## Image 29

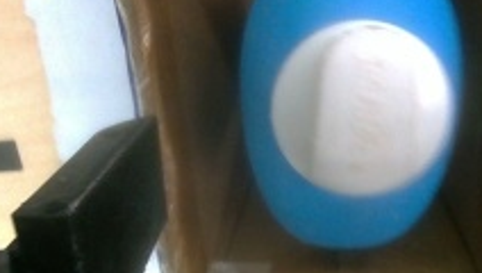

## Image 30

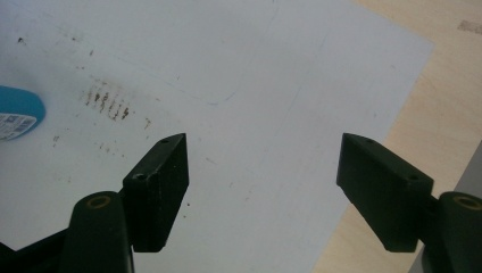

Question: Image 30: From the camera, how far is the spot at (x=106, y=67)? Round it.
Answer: Maybe 0.33 m.

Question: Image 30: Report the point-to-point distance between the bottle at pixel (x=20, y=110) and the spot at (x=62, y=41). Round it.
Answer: It comes to 0.11 m.

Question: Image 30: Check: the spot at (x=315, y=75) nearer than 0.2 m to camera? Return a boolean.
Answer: false

